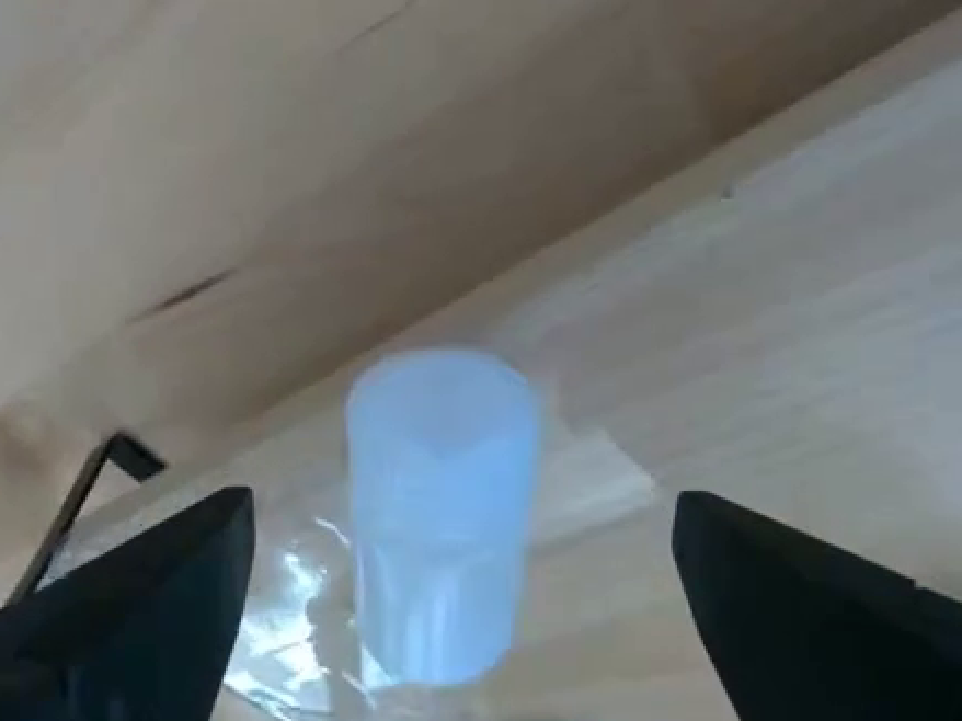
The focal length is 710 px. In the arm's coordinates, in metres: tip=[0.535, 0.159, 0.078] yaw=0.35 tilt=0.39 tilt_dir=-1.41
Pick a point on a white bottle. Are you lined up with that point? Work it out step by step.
White bottle: at (441, 404)
Where the gripper would land: (472, 463)
Error right in the picture ≈ -0.005 m
Error up in the picture ≈ 0.007 m
Picture right, in the arm's axes = (cos(yaw), sin(yaw)) = (cos(0.35), sin(0.35)) = (0.939, 0.343)
Picture up, in the arm's axes = (-sin(yaw), cos(yaw)) = (-0.343, 0.939)
Move = error right × picture right + error up × picture up = -0.005 × (0.939, 0.343) + 0.007 × (-0.343, 0.939) = (-0.007, 0.005) m
New position = tip + move = (0.535, 0.159) + (-0.007, 0.005) = (0.528, 0.164) m
Distance to move = √((-0.007)² + 0.005²) = 0.009 m
Lined up (within 0.02 m)? 0.009 < 0.02, so yes
